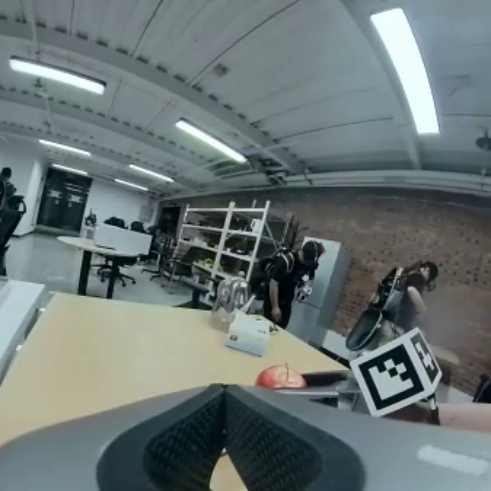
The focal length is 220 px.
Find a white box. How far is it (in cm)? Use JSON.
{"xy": [248, 334], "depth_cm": 69.5}
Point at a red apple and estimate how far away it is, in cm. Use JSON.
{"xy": [280, 376], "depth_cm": 29.7}
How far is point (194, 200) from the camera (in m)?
5.457
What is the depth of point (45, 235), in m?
4.731
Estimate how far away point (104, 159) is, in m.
4.516
